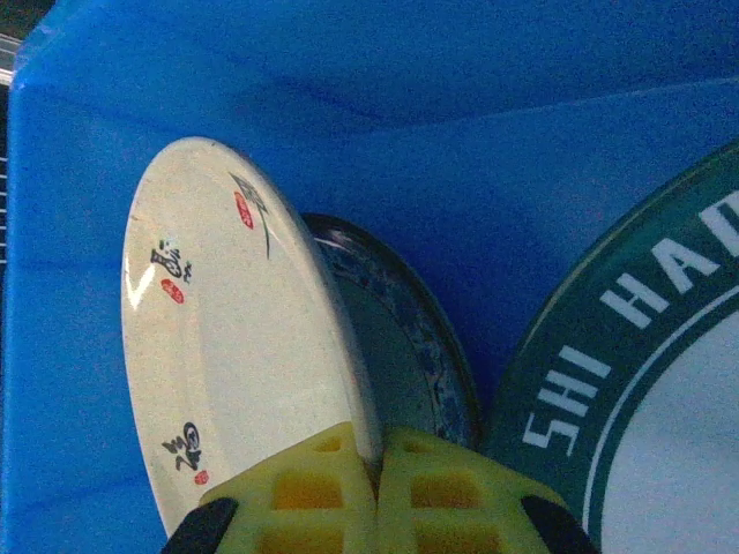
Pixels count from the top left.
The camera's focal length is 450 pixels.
(1) How far does the camera sit from the spot at pixel column 575, row 426 in cm?
Solution: 9.9
(2) How far is the cream plate at column 232, row 335 from me, looking through this camera in cm?
Solution: 15.5
(3) Camera distance of the blue bin at column 462, row 69 in cm?
Solution: 10.5
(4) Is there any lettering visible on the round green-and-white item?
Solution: Yes, there are white capital letters on its green rim.
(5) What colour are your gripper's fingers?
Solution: The gripper's fingers are yellow.
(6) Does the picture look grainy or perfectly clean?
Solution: The picture looks grainy, with visible speckled noise.
